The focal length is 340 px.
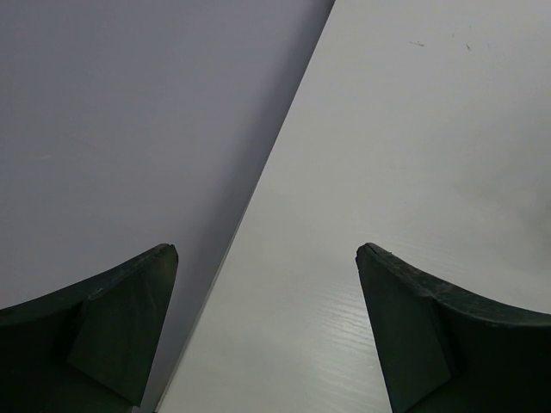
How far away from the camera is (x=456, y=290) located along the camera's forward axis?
9.0cm

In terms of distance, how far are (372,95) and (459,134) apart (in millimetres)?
106

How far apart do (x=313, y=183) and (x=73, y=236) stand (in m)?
0.22

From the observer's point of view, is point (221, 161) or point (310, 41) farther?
point (310, 41)

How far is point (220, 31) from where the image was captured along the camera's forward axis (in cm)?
32.0

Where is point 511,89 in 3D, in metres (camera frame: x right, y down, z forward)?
(0.234, -0.122, 0.334)

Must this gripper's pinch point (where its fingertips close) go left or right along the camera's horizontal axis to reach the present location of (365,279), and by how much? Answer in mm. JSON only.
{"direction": "right", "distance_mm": 42}

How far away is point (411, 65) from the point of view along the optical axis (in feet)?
1.26

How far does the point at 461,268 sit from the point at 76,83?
315mm

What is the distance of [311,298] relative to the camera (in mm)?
303

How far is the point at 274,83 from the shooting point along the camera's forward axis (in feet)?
1.37

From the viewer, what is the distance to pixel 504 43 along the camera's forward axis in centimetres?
36.1

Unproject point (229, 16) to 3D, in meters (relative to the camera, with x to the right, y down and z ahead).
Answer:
(-0.048, -0.191, 0.327)

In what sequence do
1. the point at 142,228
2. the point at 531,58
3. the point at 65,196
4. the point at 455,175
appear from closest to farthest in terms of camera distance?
the point at 65,196 < the point at 142,228 < the point at 455,175 < the point at 531,58

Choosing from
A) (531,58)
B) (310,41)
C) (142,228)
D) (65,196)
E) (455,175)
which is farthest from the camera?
(310,41)

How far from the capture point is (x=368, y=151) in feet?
1.16

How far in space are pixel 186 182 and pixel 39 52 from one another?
0.493 ft

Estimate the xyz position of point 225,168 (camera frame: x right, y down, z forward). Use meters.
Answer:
(-0.056, -0.047, 0.365)

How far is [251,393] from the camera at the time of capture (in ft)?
0.93

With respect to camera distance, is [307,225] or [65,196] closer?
[65,196]

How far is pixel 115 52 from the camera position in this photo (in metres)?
0.23

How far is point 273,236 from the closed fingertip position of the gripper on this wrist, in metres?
0.19

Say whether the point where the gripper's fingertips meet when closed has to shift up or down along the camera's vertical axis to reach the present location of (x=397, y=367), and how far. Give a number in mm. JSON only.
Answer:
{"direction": "down", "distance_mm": 32}

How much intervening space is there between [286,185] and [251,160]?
6.0 cm

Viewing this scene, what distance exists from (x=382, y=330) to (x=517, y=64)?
0.37m

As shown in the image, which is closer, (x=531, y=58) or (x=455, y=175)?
(x=455, y=175)

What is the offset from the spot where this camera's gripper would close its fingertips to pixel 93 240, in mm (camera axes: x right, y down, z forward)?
(-129, 5, 95)
